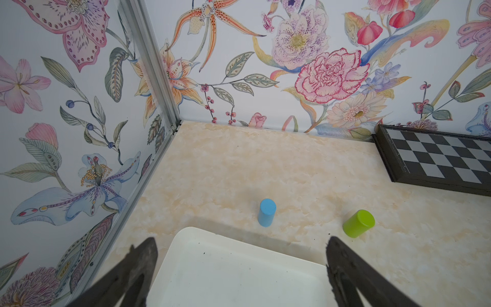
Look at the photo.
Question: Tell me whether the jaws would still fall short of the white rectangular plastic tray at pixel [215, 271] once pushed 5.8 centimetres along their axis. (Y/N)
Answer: Y.

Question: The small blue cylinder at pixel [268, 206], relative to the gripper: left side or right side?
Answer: Right.

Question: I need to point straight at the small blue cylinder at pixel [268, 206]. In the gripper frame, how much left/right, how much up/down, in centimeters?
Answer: Right by 4.6 centimetres, down by 13.9 centimetres.

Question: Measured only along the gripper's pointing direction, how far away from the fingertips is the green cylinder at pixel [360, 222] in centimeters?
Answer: 15.0 centimetres.

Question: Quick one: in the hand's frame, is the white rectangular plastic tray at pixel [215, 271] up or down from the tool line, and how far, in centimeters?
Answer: Down by 21.9 centimetres.

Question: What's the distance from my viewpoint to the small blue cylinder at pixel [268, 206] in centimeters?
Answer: 31.3 centimetres.

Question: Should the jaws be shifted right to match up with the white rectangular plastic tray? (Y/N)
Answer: N.

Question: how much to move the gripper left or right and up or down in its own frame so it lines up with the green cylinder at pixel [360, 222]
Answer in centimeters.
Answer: Right by 20.3 centimetres, down by 15.1 centimetres.

